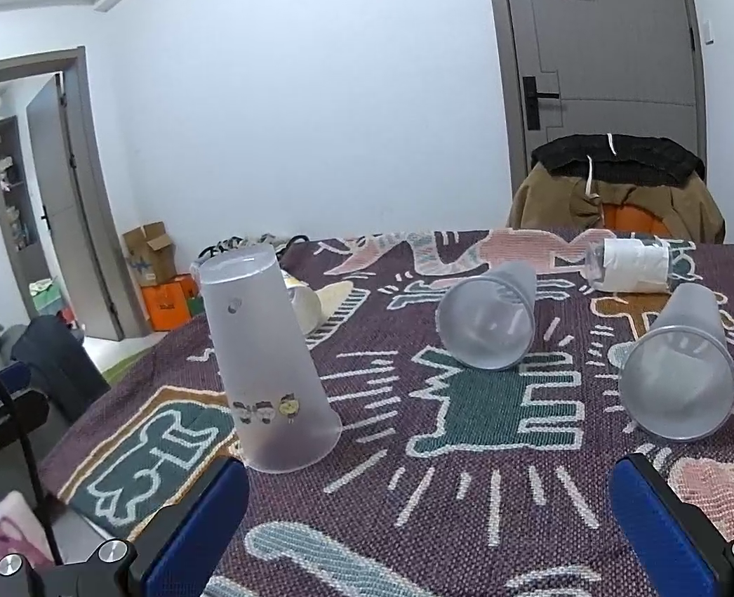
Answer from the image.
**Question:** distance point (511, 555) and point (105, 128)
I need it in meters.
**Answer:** approximately 3.219 m

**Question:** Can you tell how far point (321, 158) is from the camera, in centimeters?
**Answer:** approximately 206.5 cm

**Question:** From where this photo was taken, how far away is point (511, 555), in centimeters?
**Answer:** approximately 19.7 cm

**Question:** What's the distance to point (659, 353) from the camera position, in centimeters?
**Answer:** approximately 23.5 cm

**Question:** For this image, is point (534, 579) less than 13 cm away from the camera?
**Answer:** nope

